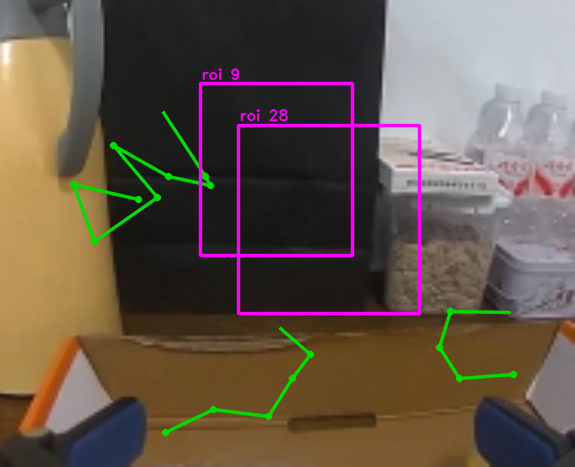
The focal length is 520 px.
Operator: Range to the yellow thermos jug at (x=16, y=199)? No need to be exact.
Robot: 30 cm
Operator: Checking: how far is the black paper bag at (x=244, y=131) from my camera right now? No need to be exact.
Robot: 44 cm
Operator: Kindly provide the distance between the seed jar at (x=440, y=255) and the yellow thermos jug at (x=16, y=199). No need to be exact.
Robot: 36 cm
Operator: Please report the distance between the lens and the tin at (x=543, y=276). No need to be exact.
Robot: 47 cm
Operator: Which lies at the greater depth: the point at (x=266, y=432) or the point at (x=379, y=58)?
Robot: the point at (x=379, y=58)
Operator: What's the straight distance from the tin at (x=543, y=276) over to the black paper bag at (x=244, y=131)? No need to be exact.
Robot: 32 cm
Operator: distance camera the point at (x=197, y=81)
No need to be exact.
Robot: 43 cm
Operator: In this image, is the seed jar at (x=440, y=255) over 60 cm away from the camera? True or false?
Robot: false
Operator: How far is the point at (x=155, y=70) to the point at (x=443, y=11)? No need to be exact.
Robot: 31 cm
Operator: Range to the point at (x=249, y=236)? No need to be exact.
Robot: 47 cm
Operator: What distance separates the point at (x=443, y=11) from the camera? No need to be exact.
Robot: 52 cm
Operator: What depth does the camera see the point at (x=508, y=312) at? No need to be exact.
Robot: 48 cm
